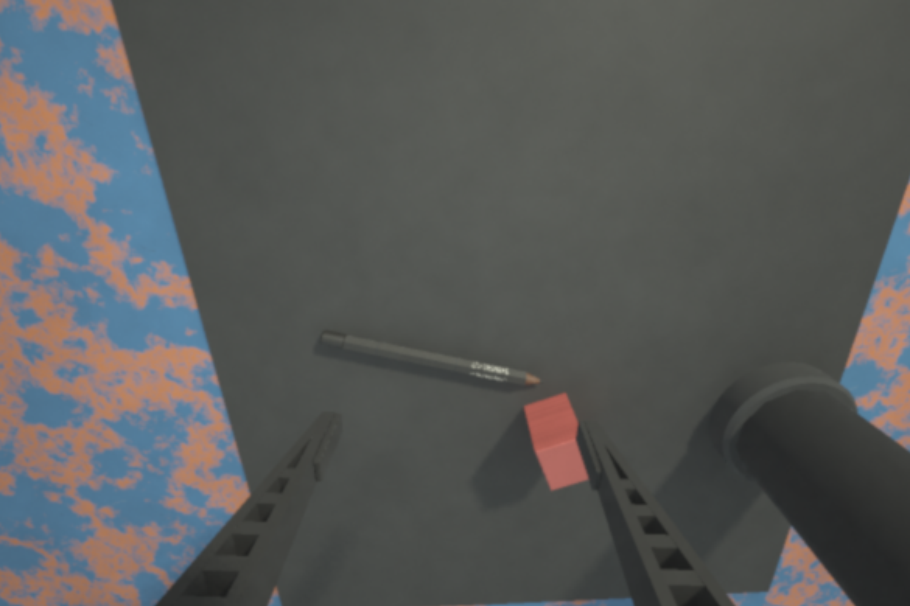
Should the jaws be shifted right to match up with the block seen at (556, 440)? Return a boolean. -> true
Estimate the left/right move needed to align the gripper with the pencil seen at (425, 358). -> left: 0.025 metres
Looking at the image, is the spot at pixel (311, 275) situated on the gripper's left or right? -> left
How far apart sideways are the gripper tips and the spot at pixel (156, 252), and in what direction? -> left: 0.182 metres
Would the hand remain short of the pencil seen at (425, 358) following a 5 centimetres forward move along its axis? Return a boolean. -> true
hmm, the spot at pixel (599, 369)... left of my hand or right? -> right
